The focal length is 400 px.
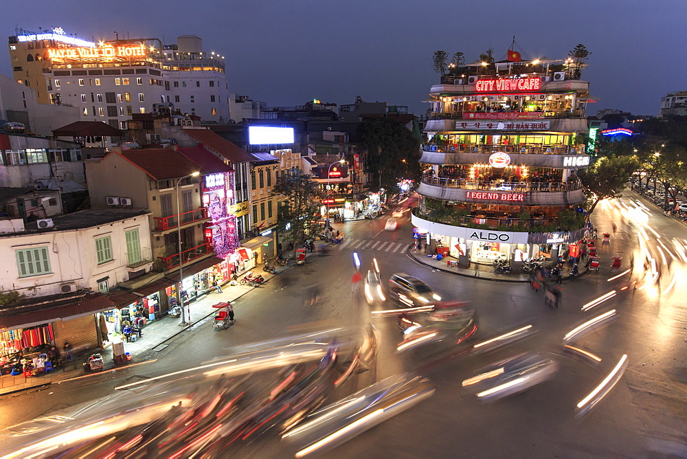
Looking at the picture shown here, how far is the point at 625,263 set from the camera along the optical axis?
122ft

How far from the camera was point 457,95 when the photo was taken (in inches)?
1527

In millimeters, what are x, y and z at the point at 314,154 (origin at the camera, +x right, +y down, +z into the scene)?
(-4136, -10655, 56250)

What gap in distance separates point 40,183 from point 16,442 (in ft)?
49.6

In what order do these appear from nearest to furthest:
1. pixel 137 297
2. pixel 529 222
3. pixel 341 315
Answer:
1. pixel 137 297
2. pixel 341 315
3. pixel 529 222

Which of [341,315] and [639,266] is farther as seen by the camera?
[639,266]

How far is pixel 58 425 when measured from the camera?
50.1 feet

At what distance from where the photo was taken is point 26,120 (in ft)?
130

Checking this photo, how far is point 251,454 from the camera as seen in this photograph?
537 inches

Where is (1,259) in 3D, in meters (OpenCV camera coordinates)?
(-16.10, 1.41, 18.67)

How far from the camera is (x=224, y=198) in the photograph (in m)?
31.4

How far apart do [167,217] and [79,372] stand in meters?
9.68

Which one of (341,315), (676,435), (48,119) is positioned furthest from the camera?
(48,119)

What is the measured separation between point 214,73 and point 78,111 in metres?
32.5

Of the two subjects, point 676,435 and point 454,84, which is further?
point 454,84

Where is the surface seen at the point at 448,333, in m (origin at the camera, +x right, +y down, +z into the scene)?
(6.10, 6.06, 23.14)

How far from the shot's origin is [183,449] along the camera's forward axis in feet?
44.3

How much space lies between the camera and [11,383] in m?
18.3

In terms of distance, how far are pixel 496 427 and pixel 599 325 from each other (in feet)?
44.6

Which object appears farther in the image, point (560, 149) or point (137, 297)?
point (560, 149)

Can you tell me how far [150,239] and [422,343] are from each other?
1764cm

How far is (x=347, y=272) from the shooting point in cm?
3541

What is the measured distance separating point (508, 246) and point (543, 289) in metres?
7.17
